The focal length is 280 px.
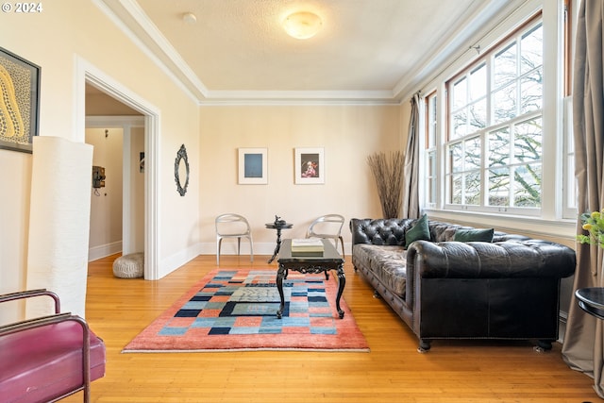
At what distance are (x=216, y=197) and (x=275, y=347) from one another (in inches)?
148

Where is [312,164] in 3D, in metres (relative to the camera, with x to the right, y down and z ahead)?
(0.20, -0.69, 5.28)

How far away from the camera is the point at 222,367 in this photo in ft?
5.96

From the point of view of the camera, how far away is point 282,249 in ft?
9.31

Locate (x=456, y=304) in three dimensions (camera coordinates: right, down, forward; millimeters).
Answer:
(1045, 697, 1915)

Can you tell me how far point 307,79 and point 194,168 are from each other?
8.27 ft

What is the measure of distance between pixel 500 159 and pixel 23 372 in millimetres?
3711

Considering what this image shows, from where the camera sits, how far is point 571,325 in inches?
72.9

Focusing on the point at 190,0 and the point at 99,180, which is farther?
the point at 99,180

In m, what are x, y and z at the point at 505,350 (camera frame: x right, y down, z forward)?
(1.44, 1.06, 2.01)

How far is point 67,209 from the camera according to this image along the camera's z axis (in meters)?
1.87

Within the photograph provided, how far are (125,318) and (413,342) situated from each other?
2460 millimetres

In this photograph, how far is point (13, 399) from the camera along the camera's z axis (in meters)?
1.02

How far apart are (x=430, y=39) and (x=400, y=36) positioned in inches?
15.4

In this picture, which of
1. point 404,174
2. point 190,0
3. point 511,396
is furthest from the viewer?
point 404,174

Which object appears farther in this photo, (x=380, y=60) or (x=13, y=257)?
(x=380, y=60)

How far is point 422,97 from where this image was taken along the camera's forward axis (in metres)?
4.45

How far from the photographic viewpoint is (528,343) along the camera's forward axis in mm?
2100

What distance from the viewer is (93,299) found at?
302 centimetres

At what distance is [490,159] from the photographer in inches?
119

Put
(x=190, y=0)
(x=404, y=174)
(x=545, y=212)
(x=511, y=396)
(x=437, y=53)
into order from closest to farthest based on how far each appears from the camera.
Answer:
1. (x=511, y=396)
2. (x=545, y=212)
3. (x=190, y=0)
4. (x=437, y=53)
5. (x=404, y=174)

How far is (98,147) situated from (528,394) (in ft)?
22.0
